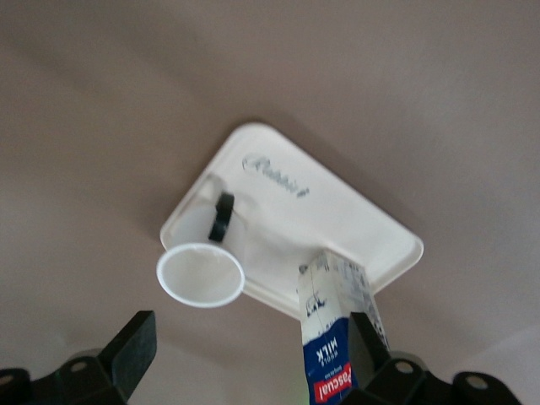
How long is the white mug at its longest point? It's 12.1 centimeters long.
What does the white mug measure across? About 8.0 centimeters.
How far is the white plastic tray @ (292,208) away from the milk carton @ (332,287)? Estimated: 10.7 centimeters.
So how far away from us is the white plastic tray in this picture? Roughly 41.0 centimeters from the viewpoint.
